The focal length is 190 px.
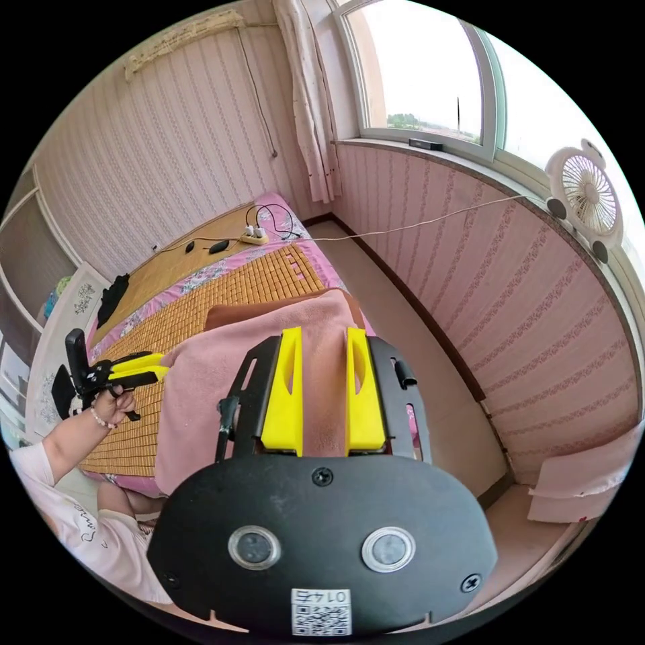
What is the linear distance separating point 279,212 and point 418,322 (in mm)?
1112

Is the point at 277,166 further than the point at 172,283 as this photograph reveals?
Yes

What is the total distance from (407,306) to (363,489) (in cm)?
123.8

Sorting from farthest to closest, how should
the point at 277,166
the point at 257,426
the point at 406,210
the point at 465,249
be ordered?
the point at 277,166
the point at 406,210
the point at 465,249
the point at 257,426

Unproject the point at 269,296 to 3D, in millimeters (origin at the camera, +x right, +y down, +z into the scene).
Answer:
(-195, -116, 650)

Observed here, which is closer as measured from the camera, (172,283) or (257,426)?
(257,426)

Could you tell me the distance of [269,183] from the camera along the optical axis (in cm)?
127.7

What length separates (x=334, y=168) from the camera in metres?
1.14

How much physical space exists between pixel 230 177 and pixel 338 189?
2.952 ft

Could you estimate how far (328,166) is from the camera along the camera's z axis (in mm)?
1114

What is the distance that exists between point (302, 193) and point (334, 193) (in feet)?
1.00

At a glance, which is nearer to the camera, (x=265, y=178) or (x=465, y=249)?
(x=465, y=249)

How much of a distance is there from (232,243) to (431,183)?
3.384 ft

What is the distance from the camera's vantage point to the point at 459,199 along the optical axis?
478 millimetres

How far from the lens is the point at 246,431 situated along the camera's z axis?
0.06m

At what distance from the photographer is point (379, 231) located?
1.13m

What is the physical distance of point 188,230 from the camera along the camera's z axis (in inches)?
50.94

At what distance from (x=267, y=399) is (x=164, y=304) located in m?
1.09

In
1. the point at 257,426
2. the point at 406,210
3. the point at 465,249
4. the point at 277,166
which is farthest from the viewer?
the point at 277,166

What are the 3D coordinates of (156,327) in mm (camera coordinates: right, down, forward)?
(-800, -9, 695)

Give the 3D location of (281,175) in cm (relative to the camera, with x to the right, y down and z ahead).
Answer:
(-35.7, -129.5, 124.9)

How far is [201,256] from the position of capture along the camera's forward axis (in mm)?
945

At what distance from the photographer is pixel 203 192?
3.688 ft
